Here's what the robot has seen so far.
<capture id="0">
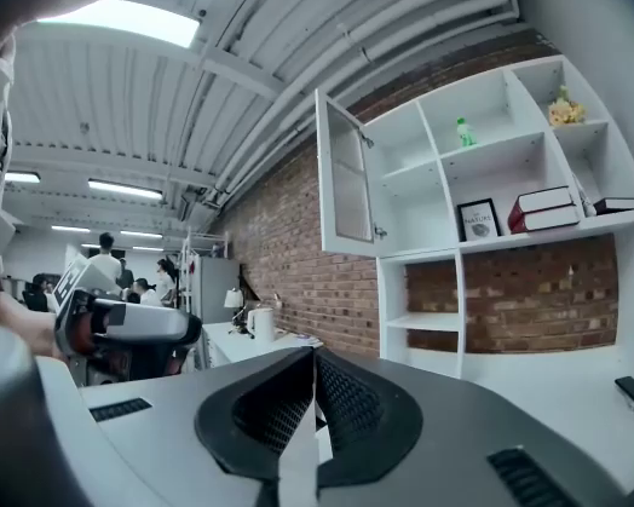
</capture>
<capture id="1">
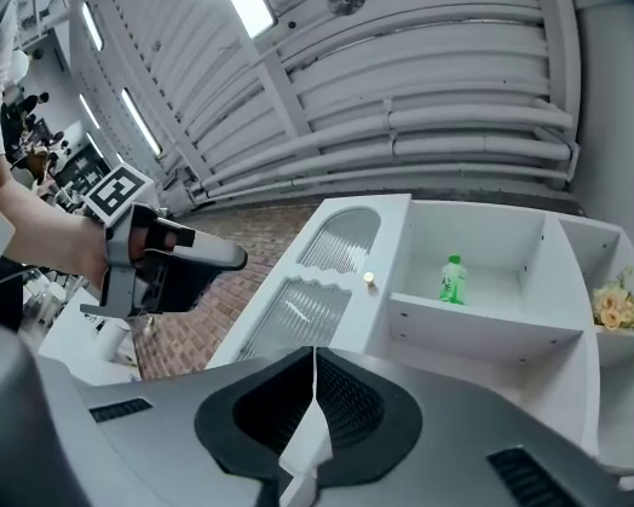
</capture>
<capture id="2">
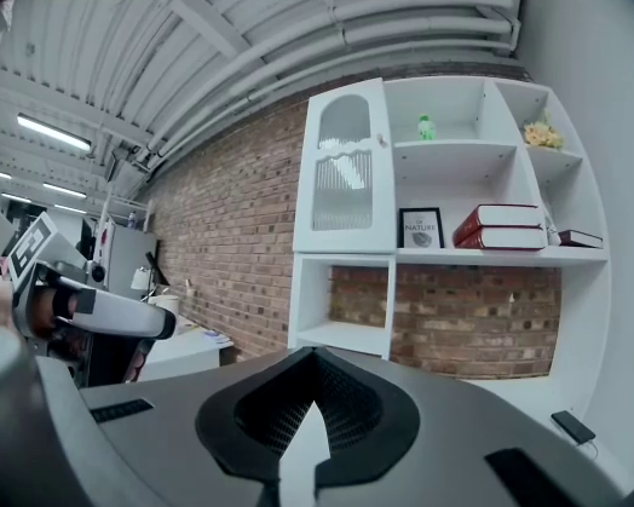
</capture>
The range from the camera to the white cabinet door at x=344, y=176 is 52 centimetres.
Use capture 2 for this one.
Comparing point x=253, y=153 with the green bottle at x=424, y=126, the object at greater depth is point x=253, y=153.
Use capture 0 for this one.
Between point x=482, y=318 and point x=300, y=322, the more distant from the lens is point x=300, y=322.
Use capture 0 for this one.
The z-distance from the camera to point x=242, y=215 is 257 centimetres.
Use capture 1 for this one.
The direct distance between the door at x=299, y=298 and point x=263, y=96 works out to 184 centimetres.
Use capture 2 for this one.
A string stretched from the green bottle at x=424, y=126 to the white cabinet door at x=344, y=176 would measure 37 centimetres.
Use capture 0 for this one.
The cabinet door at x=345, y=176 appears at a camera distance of 60 centimetres.
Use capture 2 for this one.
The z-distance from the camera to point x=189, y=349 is 80 centimetres.
